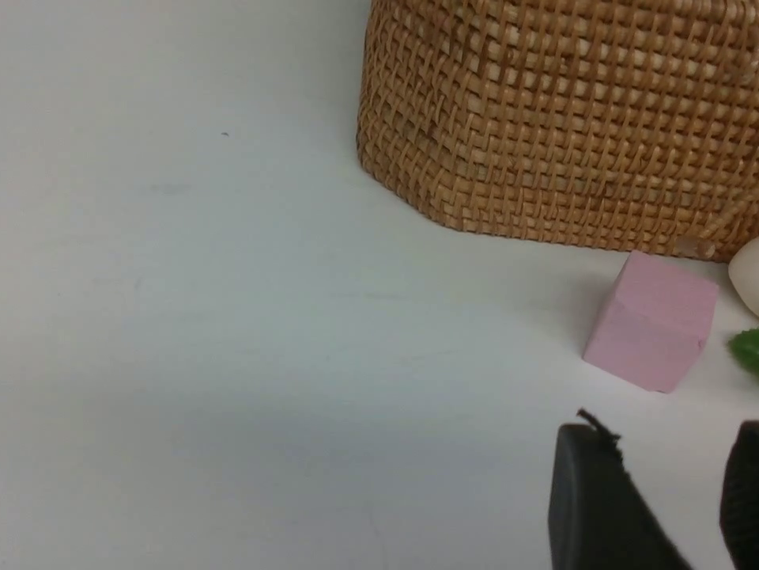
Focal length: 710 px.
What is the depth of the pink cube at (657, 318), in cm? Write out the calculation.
Real size ≈ 4.6 cm
Endpoints: (628, 381), (681, 268)
Size in pixels = √((681 - 628)² + (381 - 268)²) = 125 px
Distance = focal length × real size / size in pixels = 710 × 4.6 / 125 = 26.1 cm
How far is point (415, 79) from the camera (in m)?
0.288
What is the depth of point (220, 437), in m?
0.218
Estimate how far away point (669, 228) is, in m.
0.314
